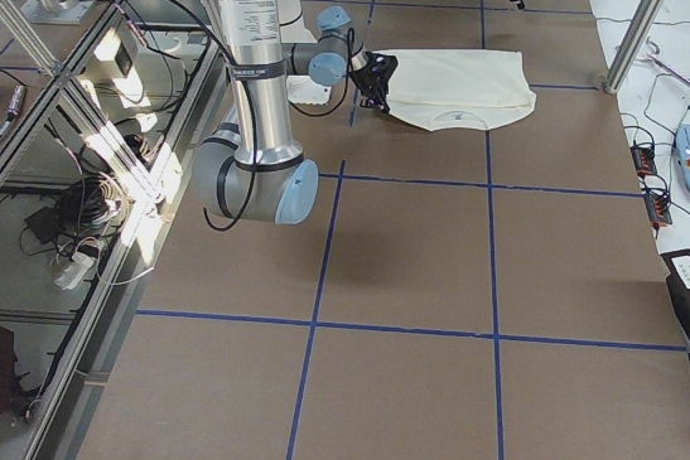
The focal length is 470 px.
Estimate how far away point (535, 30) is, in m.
1.621
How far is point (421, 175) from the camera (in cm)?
125.8
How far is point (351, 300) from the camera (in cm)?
105.0
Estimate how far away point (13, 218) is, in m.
2.009
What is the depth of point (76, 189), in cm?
204.8
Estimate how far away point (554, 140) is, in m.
1.329
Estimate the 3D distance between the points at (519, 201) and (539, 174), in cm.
10.9
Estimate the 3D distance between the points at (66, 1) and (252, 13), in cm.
151.0
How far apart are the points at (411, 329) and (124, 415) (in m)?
0.592
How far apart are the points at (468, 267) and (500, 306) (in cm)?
11.5
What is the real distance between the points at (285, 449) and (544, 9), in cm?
159.8
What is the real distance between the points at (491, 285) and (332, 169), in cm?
52.0
